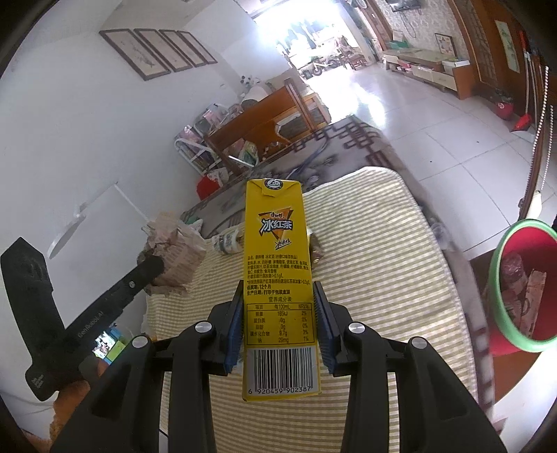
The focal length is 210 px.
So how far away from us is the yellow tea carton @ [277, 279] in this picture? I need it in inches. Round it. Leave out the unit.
4

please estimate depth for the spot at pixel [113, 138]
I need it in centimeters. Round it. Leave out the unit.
72

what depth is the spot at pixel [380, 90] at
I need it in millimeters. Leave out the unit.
2215

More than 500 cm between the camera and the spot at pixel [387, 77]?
no

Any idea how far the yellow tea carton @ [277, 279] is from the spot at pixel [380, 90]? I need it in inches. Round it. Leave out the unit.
127

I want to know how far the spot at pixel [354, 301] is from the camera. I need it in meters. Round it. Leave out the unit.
0.28

